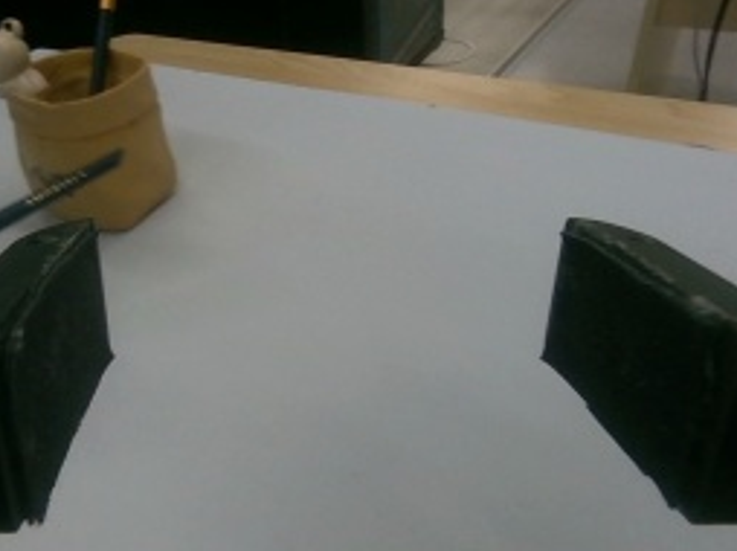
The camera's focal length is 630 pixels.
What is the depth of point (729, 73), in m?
1.83
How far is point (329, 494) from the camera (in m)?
0.21
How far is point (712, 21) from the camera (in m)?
1.25
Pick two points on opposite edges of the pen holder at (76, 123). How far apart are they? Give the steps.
True span ≈ 10.4 cm
Edge pixels: (70, 50), (113, 230)
Span in pixels = √((113 − 70)² + (230 − 50)²) = 185 px
